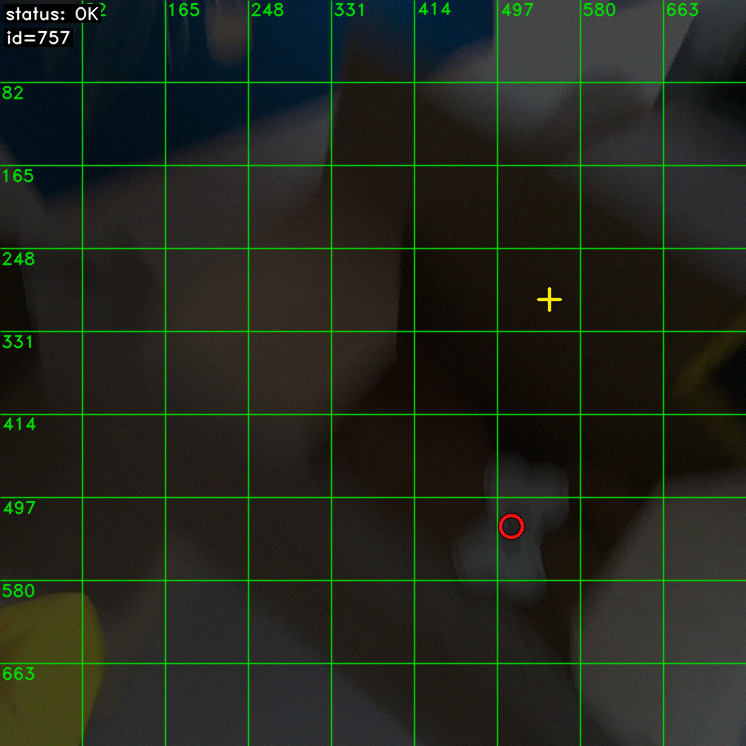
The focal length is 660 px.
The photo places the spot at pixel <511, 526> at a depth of 269 mm.
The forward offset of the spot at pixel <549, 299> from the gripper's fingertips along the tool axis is 152 mm.
